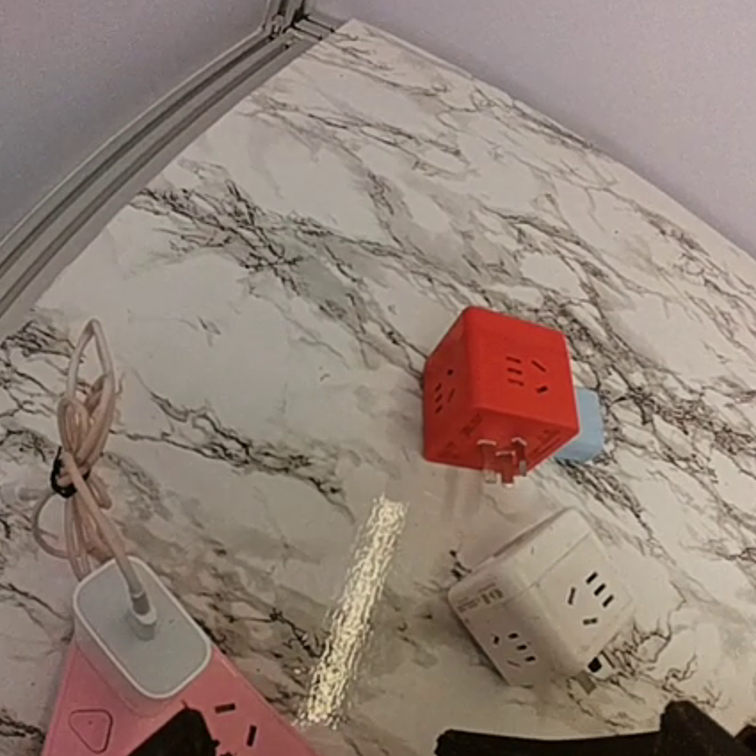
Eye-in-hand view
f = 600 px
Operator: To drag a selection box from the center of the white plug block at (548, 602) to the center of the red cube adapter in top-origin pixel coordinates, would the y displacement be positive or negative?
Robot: negative
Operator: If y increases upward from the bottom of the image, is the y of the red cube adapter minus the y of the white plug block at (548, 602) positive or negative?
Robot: positive
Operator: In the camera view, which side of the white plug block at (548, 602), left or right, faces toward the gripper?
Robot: left
